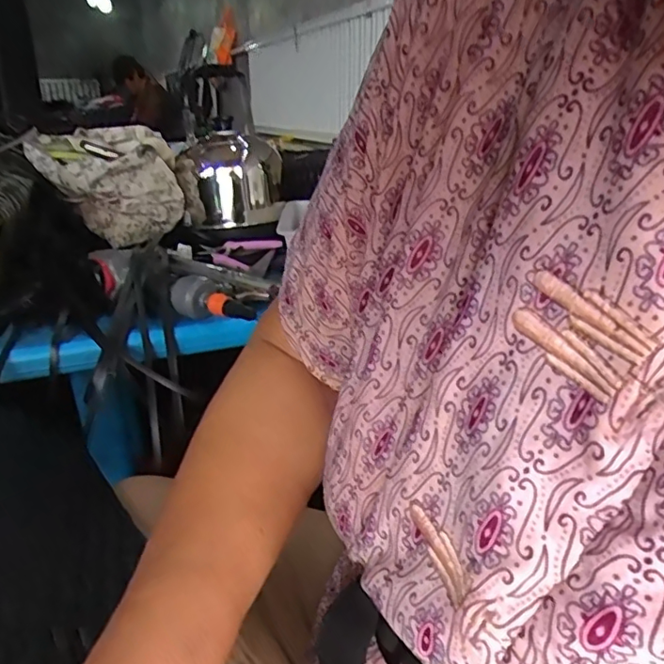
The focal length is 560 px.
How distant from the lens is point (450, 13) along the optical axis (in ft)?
0.678

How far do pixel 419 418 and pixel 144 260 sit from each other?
0.676 meters

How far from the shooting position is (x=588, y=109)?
0.503 ft

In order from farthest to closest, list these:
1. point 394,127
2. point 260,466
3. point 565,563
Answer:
point 260,466, point 394,127, point 565,563

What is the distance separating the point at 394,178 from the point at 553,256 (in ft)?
0.313

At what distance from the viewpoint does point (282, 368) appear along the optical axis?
0.332 m

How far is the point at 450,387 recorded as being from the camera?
0.179m

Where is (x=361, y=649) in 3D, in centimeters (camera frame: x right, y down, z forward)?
(1.3, 14.0, 24.9)

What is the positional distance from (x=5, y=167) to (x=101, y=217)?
162 mm

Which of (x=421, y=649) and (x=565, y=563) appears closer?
(x=565, y=563)

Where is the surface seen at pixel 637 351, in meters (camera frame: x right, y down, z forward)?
(0.072, 0.005, 0.134)

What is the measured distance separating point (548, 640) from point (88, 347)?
0.632m

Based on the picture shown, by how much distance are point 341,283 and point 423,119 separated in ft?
0.297

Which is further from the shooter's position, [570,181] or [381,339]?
[381,339]

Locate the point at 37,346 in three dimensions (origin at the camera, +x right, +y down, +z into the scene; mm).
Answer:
(-344, 17, 659)

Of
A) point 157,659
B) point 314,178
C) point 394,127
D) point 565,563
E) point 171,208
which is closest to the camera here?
point 565,563

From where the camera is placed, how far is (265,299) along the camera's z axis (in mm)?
740

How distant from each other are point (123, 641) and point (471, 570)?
5.23 inches

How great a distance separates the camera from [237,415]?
0.314 m

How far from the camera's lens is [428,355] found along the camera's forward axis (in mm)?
205

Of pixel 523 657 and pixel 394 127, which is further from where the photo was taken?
pixel 394 127

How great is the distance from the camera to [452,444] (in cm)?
17.7

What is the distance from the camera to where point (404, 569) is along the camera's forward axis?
0.186 m
